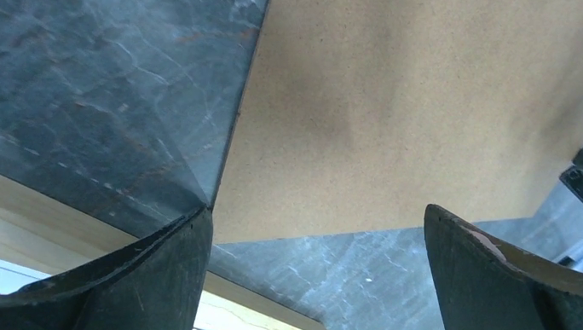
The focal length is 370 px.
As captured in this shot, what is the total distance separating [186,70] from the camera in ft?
0.393

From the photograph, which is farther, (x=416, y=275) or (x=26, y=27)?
(x=416, y=275)

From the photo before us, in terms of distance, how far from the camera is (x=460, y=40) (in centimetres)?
16.4

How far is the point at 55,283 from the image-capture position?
78mm

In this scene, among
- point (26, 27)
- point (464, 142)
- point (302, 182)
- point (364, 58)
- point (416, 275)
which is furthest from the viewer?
point (416, 275)

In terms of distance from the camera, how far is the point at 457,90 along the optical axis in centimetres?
18.1

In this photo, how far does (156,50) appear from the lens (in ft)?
0.370

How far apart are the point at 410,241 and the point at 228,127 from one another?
16.2 cm

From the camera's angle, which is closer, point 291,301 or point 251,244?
point 251,244

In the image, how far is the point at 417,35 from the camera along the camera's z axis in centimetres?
15.1

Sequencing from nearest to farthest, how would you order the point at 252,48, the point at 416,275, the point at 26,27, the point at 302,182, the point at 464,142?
1. the point at 26,27
2. the point at 252,48
3. the point at 302,182
4. the point at 464,142
5. the point at 416,275

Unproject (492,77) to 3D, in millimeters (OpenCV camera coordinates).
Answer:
(107, -47, 188)

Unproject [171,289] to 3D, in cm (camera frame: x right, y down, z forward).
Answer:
(-3.3, 3.5, 10.6)

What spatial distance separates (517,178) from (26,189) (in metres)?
0.293

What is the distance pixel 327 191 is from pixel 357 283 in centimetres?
9.4

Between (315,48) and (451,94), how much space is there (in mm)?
86

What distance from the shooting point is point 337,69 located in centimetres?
14.4

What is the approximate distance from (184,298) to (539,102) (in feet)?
0.770

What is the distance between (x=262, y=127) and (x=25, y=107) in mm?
72

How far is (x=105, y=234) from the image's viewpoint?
13.1 centimetres

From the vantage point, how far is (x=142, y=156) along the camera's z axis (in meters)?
0.129

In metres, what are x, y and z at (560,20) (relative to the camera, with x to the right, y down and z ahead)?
(0.147, -0.079, 0.188)
